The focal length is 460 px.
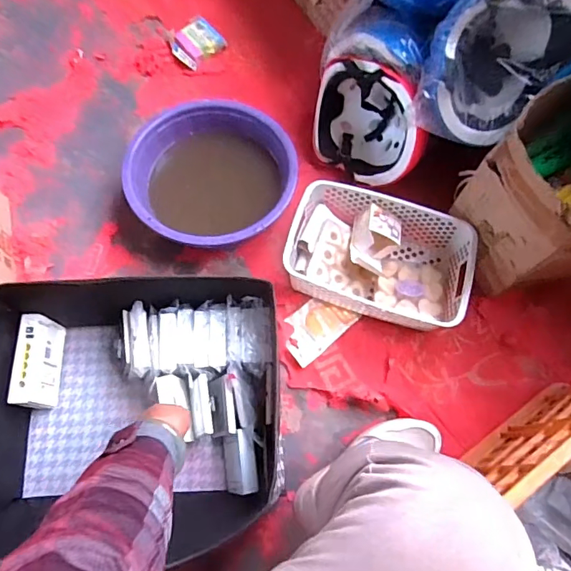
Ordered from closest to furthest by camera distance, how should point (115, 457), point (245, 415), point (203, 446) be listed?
point (115, 457) < point (245, 415) < point (203, 446)

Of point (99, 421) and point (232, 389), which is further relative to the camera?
point (99, 421)

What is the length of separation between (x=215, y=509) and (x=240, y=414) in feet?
0.475

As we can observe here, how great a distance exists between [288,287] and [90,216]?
1.341ft

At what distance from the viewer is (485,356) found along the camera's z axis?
78.0cm

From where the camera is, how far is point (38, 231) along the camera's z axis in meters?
0.854

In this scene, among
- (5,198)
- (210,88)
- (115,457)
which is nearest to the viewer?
(115,457)

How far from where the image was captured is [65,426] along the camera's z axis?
747mm

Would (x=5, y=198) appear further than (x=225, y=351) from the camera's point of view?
Yes

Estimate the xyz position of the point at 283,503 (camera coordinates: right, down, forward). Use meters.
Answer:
(-0.002, 0.331, 0.702)

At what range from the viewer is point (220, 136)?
0.910m

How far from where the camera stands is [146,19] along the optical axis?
41.78 inches

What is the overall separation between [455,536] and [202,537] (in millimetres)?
498

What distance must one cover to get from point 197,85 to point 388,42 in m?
0.444

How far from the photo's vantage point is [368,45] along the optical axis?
0.752m

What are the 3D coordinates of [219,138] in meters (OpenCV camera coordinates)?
(-0.129, -0.288, 0.910)

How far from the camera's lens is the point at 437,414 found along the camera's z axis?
2.503 feet

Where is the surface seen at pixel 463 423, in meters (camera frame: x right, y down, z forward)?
(0.294, 0.228, 0.764)

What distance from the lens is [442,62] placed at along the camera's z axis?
682 millimetres

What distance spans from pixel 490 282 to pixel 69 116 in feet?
2.919

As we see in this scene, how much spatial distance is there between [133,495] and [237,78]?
2.961 feet

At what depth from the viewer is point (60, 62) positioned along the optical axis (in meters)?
1.018

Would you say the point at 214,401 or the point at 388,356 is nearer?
the point at 214,401
